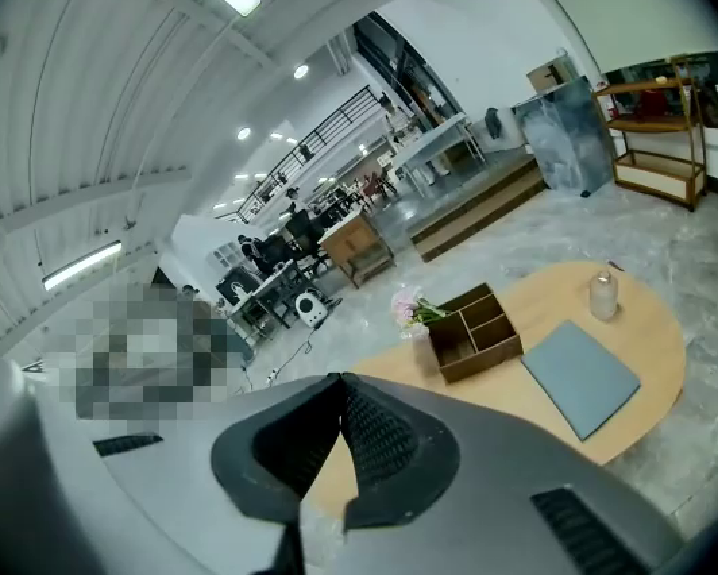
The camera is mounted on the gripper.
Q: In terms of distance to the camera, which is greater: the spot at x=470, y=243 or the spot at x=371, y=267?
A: spot at x=371, y=267
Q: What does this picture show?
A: A gripper reaches over a rounded wooden table holding a divided box, pink flowers, a clear bottle or jar and a flat grey-blue item, in a large room with desks, steps and shelving.
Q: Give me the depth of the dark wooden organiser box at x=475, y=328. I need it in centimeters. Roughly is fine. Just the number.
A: 45
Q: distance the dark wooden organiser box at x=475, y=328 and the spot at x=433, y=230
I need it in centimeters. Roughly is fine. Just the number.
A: 196
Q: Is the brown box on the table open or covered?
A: The brown box is open at the top.
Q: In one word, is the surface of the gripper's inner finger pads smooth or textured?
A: Textured
